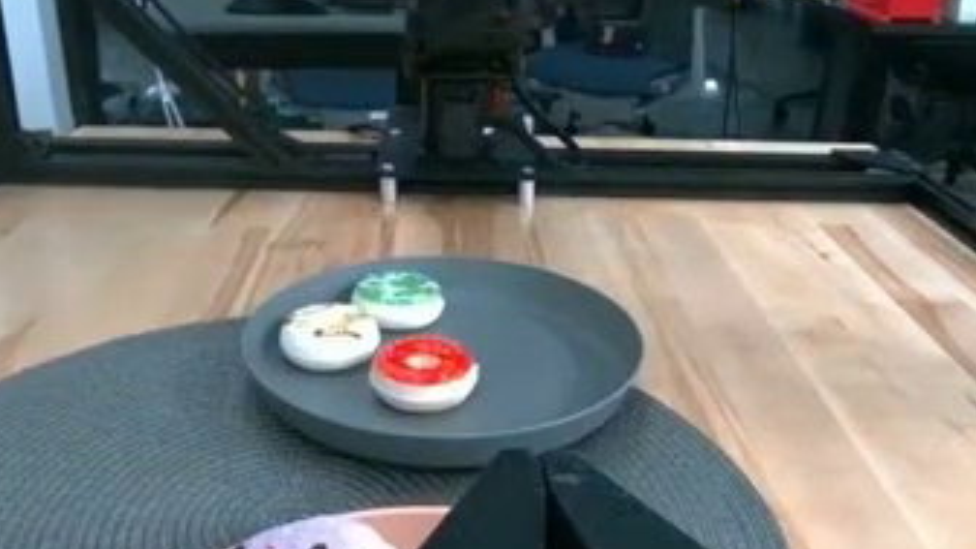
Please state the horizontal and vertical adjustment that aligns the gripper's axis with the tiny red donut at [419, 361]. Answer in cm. You'd move 2.7cm to the left and 11.4cm down.
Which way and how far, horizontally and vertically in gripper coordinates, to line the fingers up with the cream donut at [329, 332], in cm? Go 7.3cm to the left and 11.1cm down.
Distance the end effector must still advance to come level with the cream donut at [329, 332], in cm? Still 33.9cm.
